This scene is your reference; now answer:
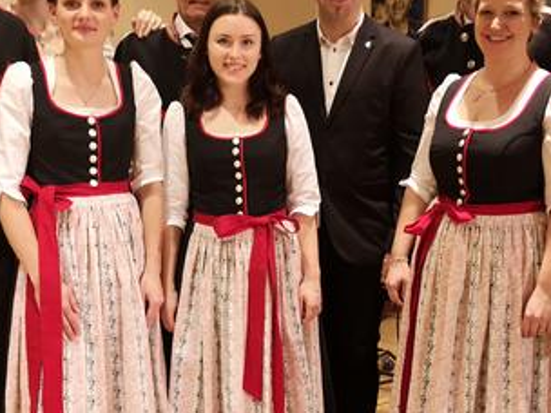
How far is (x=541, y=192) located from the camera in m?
2.14

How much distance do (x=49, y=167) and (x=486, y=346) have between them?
3.97 feet

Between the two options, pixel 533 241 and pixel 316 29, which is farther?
pixel 316 29

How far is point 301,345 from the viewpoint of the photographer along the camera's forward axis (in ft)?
7.84

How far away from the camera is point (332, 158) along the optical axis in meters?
2.50

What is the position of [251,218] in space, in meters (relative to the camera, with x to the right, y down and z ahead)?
(-0.07, 0.03, 2.30)

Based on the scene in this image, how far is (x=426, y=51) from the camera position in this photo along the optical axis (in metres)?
2.77

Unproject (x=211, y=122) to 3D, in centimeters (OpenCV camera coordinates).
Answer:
(-17, -23, 232)

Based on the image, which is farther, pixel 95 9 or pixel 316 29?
pixel 316 29

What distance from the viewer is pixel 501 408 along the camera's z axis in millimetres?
2163

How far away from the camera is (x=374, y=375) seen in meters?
2.61

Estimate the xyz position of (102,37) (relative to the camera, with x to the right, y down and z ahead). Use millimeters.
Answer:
(-446, -437, 2210)

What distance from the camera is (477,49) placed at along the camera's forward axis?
2.64 m

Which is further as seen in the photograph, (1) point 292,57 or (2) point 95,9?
(1) point 292,57

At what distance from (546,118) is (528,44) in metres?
0.26

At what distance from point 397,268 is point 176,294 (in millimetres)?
630

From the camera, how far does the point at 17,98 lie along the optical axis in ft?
7.06

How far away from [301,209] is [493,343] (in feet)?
2.05

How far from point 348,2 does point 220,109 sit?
1.67 ft

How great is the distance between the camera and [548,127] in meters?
2.07

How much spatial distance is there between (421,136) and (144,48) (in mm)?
928
